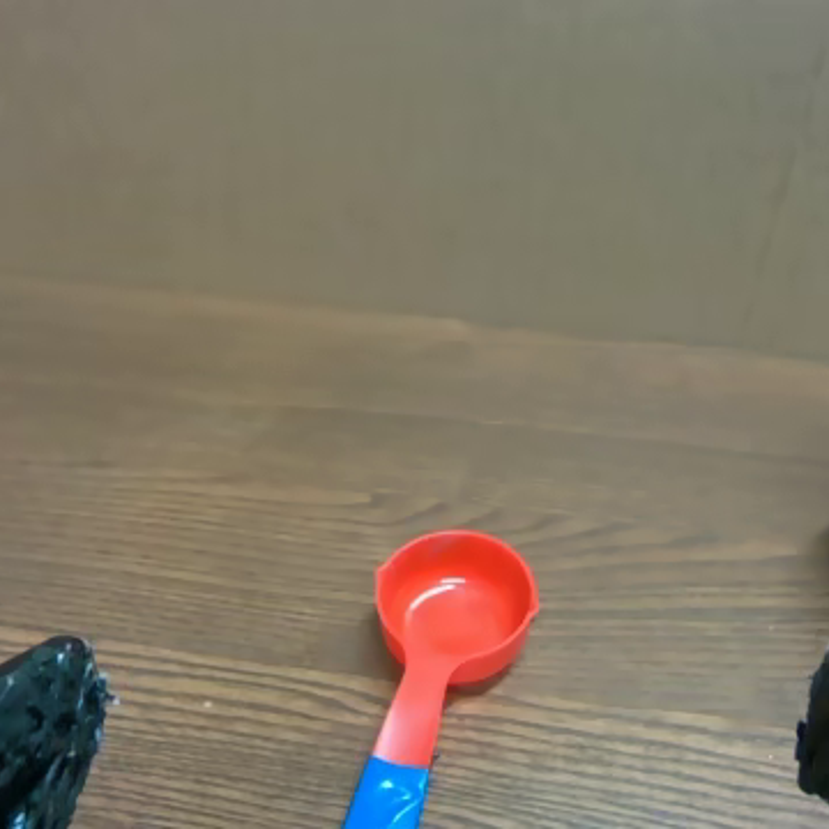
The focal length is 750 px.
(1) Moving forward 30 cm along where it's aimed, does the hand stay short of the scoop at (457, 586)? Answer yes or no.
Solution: No
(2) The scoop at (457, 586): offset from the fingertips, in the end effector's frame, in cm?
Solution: 0.4 cm left; 13.6 cm down; 18.8 cm forward
